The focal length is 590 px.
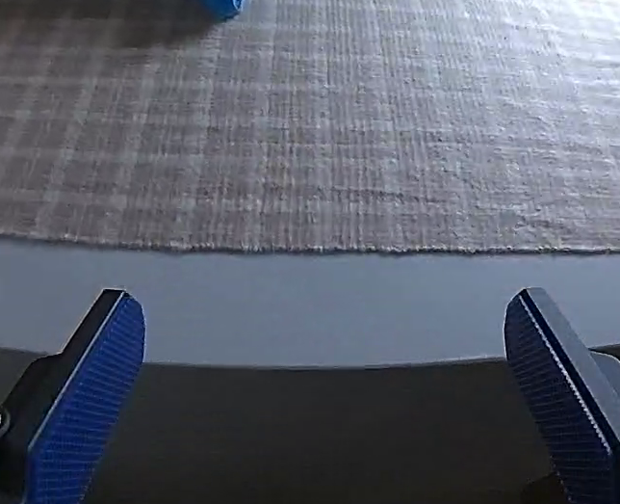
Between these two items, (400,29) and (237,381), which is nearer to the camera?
(237,381)

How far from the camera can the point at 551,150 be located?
436mm

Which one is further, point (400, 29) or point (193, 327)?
point (400, 29)

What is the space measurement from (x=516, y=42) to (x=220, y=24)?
10.69 inches

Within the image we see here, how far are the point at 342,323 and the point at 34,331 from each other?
18.1cm

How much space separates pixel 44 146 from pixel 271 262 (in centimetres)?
18.3

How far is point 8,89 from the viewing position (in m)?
0.413

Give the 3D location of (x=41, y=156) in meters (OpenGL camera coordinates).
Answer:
(-0.189, 0.060, -0.384)

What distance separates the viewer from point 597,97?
1.556ft

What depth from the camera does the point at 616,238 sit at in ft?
1.301

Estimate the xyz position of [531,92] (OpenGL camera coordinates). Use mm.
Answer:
(190, 131, -469)

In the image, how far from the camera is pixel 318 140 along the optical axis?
0.417m

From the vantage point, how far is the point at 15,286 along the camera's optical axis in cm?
33.3

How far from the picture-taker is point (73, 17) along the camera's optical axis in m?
0.464

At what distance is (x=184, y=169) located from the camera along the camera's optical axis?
1.290 feet

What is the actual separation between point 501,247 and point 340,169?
12.2 centimetres

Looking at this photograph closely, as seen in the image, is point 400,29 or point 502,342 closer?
point 502,342

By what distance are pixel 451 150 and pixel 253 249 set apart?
16.6 centimetres

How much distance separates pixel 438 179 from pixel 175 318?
20.3cm

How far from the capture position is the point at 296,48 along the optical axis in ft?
1.533

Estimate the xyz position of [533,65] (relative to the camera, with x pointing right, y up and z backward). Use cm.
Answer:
(20.2, 16.2, -48.7)
